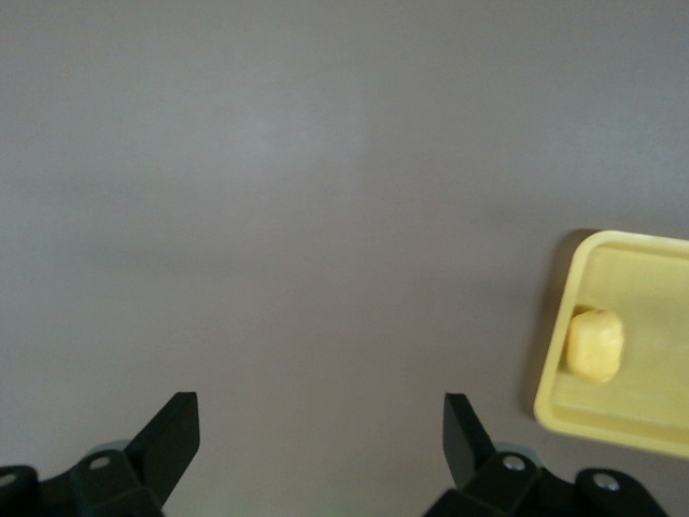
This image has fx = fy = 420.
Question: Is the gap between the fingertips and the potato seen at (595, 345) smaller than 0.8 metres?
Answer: yep

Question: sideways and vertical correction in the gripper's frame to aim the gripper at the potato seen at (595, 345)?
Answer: right 0.292 metres, then down 0.058 metres

